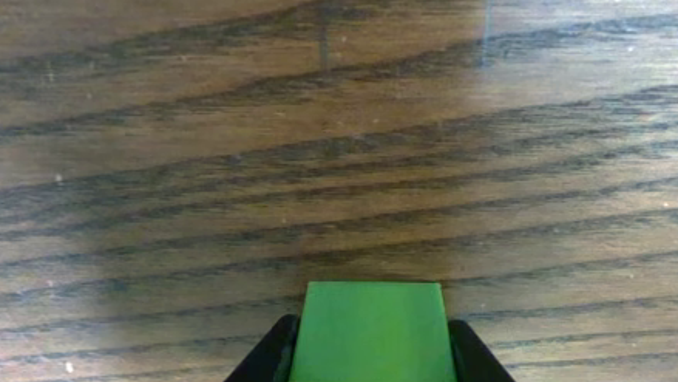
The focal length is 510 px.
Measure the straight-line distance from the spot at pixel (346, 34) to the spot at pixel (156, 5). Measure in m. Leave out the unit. 0.030
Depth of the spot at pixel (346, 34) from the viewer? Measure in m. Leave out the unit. 0.080
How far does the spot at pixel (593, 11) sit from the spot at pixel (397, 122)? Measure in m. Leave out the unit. 0.035
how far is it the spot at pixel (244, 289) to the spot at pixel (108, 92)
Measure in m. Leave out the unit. 0.044
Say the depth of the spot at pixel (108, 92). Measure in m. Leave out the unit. 0.086
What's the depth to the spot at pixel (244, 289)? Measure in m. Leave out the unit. 0.101
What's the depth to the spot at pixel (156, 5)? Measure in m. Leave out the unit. 0.080
